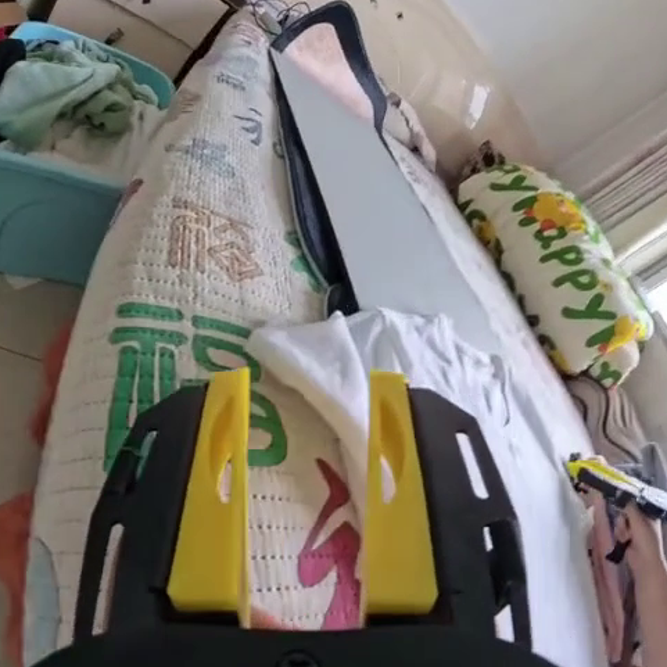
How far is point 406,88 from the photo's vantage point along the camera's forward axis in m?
1.654

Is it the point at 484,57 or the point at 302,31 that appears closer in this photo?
the point at 302,31

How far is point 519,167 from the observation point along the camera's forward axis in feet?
5.114

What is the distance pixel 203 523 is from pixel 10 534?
0.281 m

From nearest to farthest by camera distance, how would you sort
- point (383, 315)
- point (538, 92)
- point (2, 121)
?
point (383, 315) < point (2, 121) < point (538, 92)

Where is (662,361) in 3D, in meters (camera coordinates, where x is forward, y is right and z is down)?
(1.431, 1.522, 0.094)

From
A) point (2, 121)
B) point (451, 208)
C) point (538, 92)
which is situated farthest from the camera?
point (538, 92)

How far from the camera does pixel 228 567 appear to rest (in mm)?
61

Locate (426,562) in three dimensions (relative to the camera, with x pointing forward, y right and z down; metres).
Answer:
(0.064, 0.018, 0.042)

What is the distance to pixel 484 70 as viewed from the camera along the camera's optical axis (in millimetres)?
1670

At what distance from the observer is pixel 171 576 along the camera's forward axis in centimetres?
5.8

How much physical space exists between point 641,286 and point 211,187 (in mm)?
2252

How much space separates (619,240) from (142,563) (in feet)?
7.458

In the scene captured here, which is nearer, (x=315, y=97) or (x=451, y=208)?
(x=315, y=97)

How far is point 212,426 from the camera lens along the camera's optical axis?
0.092 meters

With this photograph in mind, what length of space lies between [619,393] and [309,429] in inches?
65.42

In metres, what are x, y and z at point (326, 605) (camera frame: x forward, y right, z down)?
(0.154, -0.002, 0.126)

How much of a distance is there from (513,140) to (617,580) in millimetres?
2234

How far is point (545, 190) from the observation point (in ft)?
4.824

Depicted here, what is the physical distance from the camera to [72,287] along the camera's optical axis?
61.1 cm

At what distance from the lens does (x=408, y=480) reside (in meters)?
0.081

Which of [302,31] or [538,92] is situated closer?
[302,31]

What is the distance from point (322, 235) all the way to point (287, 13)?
113.4cm
